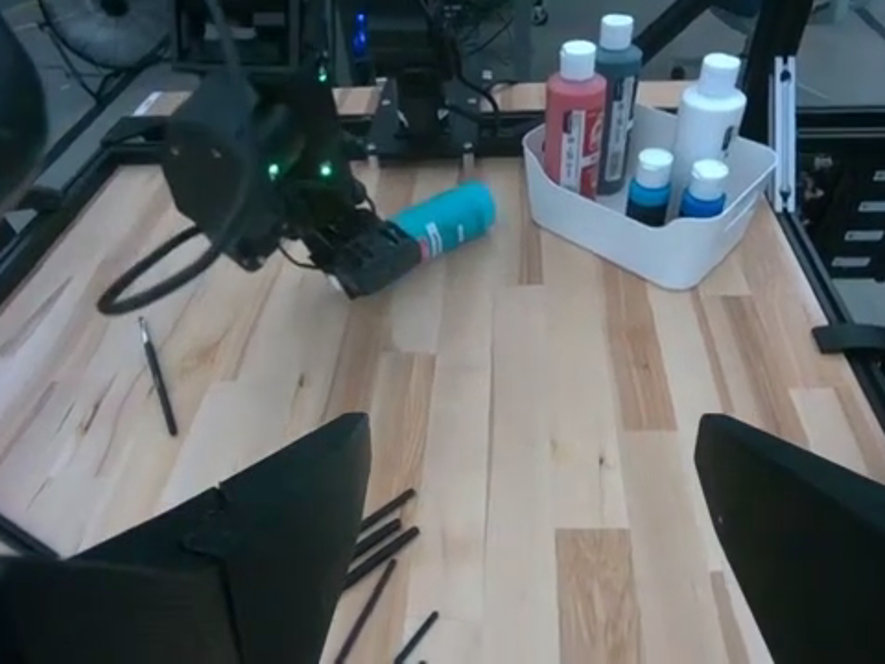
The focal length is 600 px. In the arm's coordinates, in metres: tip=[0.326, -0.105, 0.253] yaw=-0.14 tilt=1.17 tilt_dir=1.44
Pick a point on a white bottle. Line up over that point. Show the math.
White bottle: pixel (712, 107)
Where the gripper would land: below the picture
Offset right in the picture ≈ 0.154 m
Offset up in the picture ≈ 0.382 m
Picture right, in the arm's axes = (cos(yaw), sin(yaw)) = (cos(-0.14), sin(-0.14)) = (0.990, -0.140)
Picture up, in the arm's axes = (-sin(yaw), cos(yaw)) = (0.140, 0.990)
Move = offset right × picture right + offset up × picture up = 0.154 × (0.990, -0.140) + 0.382 × (0.140, 0.990) = (0.206, 0.357) m
Goal = tip + move = (0.326, -0.105) + (0.206, 0.357) = (0.532, 0.252) m
Distance to move = √(0.206² + 0.357²) = 0.412 m
Already lined up (within 0.02 m)? 0.412 ≥ 0.02, so no
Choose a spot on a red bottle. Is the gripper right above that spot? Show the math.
Red bottle: pixel (576, 85)
Where the gripper would land: below the picture
Offset right in the picture ≈ 0.054 m
Offset up in the picture ≈ 0.425 m
Picture right, in the arm's axes = (cos(yaw), sin(yaw)) = (cos(-0.14), sin(-0.14)) = (0.990, -0.140)
Picture up, in the arm's axes = (-sin(yaw), cos(yaw)) = (0.140, 0.990)
Move = offset right × picture right + offset up × picture up = 0.054 × (0.990, -0.140) + 0.425 × (0.140, 0.990) = (0.113, 0.413) m
Goal = tip + move = (0.326, -0.105) + (0.113, 0.413) = (0.439, 0.308) m
Distance to move = √(0.113² + 0.413²) = 0.428 m
Lined up (within 0.02 m)? 0.428 ≥ 0.02, so no
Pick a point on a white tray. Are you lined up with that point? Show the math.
White tray: pixel (675, 251)
Where the gripper would land: below the picture
Offset right in the picture ≈ 0.131 m
Offset up in the picture ≈ 0.336 m
Picture right, in the arm's axes = (cos(yaw), sin(yaw)) = (cos(-0.14), sin(-0.14)) = (0.990, -0.140)
Picture up, in the arm's axes = (-sin(yaw), cos(yaw)) = (0.140, 0.990)
Move = offset right × picture right + offset up × picture up = 0.131 × (0.990, -0.140) + 0.336 × (0.140, 0.990) = (0.177, 0.314) m
Goal = tip + move = (0.326, -0.105) + (0.177, 0.314) = (0.503, 0.209) m
Distance to move = √(0.177² + 0.314²) = 0.360 m
Lined up (within 0.02 m)? 0.360 ≥ 0.02, so no
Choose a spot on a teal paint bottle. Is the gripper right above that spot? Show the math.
Teal paint bottle: pixel (448, 220)
Where the gripper would land: below the picture
Offset right in the picture ≈ -0.055 m
Offset up in the picture ≈ 0.386 m
Picture right, in the arm's axes = (cos(yaw), sin(yaw)) = (cos(-0.14), sin(-0.14)) = (0.990, -0.140)
Picture up, in the arm's axes = (-sin(yaw), cos(yaw)) = (0.140, 0.990)
Move = offset right × picture right + offset up × picture up = -0.055 × (0.990, -0.140) + 0.386 × (0.140, 0.990) = (0.000, 0.390) m
Goal = tip + move = (0.326, -0.105) + (0.000, 0.390) = (0.326, 0.285) m
Distance to move = √(0.000² + 0.390²) = 0.390 m
Lined up (within 0.02 m)? 0.390 ≥ 0.02, so no
